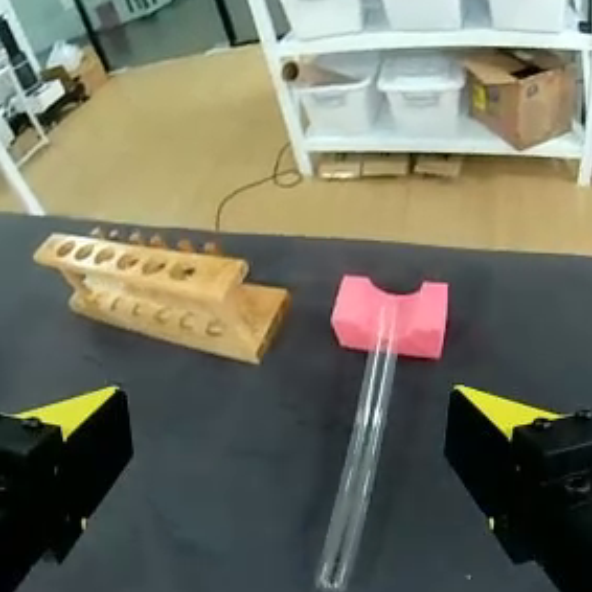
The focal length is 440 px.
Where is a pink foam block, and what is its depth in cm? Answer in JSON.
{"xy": [421, 314], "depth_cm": 29.8}
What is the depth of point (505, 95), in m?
1.296
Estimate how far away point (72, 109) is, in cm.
354.8
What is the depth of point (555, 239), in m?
1.273
